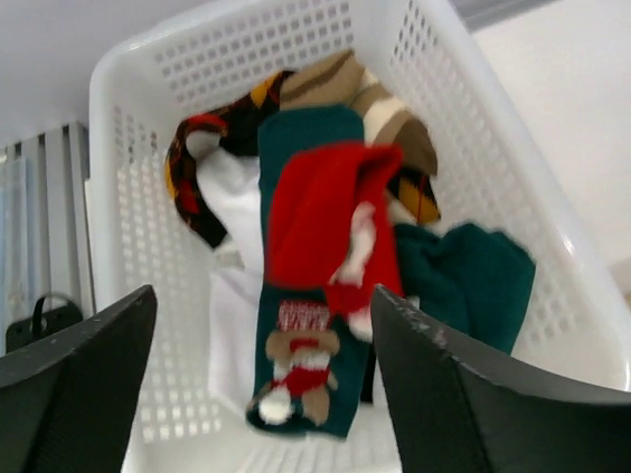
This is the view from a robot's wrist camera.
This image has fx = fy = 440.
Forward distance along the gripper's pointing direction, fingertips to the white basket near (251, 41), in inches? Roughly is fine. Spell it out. Eleven inches
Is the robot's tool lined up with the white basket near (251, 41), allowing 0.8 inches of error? No
